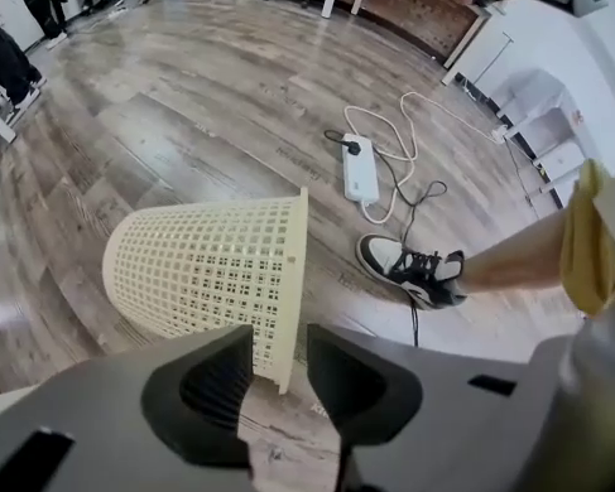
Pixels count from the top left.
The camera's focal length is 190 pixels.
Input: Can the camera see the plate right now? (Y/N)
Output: N
Input: From this vantage point, how far off is the white power strip? I need it in millimeters. Tell me briefly.
Output: I'd say 504 mm.
